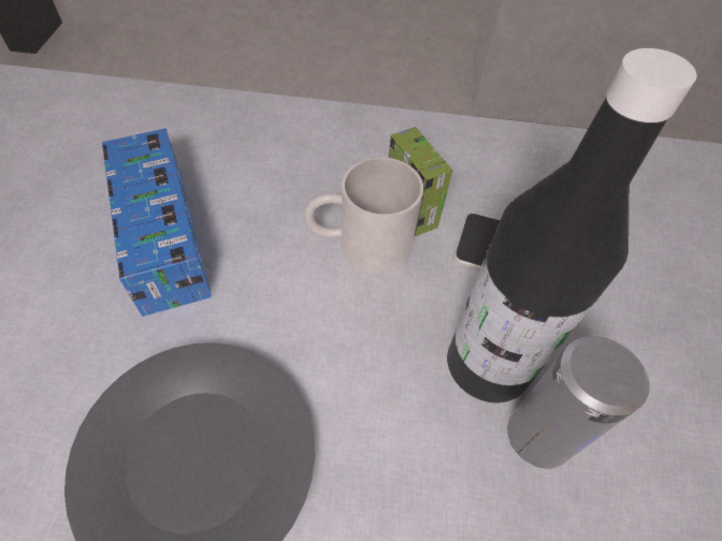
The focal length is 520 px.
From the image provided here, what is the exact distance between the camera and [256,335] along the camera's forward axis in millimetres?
486

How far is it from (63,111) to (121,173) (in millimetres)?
239

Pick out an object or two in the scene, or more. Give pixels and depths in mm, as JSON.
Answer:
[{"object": "plate", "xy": [192, 451], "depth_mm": 419}, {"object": "box", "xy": [153, 223], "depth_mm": 473}, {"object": "mug", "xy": [371, 231], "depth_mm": 479}, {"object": "bottle", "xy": [564, 236], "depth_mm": 294}]

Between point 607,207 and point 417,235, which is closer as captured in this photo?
point 607,207

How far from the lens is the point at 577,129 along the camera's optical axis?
2.201ft

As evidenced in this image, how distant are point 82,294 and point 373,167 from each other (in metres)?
0.315

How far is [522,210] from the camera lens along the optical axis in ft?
1.031

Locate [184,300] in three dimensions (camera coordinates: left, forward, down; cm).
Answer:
(17.1, 49.4, 2.9)

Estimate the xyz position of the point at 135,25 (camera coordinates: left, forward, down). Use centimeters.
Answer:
(89.8, 202.7, -97.8)

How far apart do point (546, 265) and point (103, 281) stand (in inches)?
16.55

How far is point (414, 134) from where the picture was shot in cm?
52.5

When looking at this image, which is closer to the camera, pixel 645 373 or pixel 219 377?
pixel 645 373

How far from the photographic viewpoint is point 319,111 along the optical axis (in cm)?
67.5

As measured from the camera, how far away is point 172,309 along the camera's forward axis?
0.498 meters

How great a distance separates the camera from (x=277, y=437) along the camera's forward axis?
16.69 inches

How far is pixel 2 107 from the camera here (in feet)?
2.158

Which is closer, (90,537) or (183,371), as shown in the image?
(90,537)

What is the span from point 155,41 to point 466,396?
2011 mm
